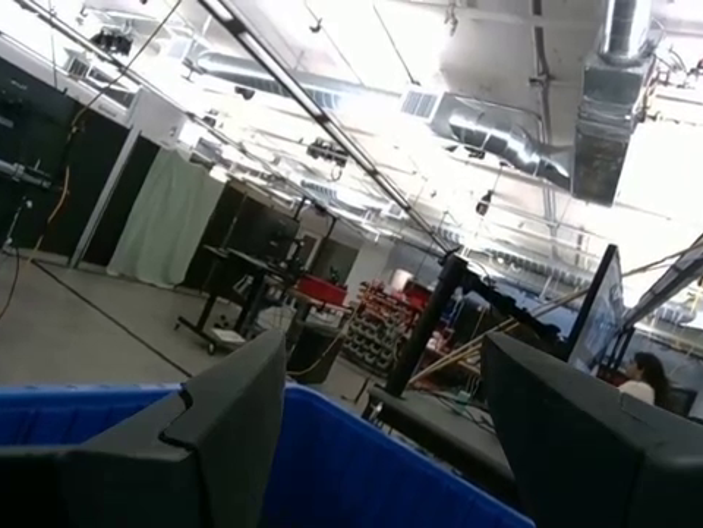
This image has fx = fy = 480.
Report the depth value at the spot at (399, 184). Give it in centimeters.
It's 550.2 cm away.
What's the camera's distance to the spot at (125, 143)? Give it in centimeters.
440.6 cm.
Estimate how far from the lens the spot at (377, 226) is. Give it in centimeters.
571.9 cm.
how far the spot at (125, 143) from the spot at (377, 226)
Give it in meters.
About 2.848 m.
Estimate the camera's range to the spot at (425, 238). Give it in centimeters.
It's 571.0 cm away.
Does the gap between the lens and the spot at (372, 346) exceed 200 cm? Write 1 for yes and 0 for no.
1
